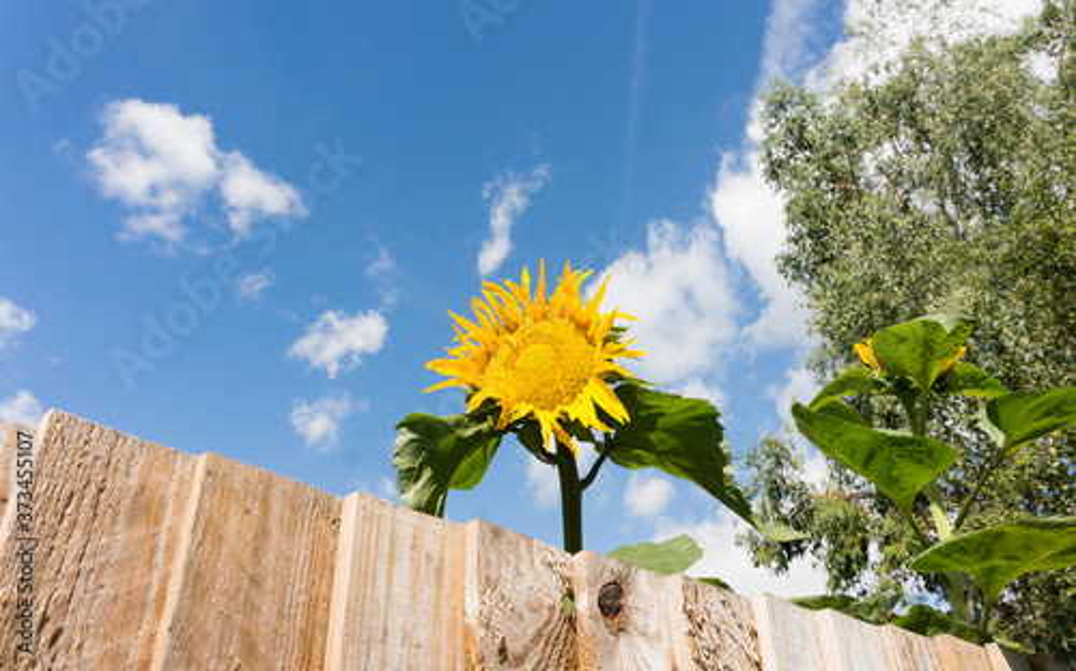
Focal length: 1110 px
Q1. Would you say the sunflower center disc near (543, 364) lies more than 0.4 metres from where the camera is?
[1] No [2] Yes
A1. 2

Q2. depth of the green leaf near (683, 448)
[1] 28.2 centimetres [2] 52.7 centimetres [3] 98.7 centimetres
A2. 3

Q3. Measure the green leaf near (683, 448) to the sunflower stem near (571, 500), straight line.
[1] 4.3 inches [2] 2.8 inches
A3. 1

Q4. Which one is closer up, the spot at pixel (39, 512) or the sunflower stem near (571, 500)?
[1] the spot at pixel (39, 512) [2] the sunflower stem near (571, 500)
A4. 1

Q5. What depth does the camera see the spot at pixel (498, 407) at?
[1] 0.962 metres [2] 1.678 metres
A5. 1

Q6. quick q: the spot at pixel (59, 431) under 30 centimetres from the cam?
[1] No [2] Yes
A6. 1

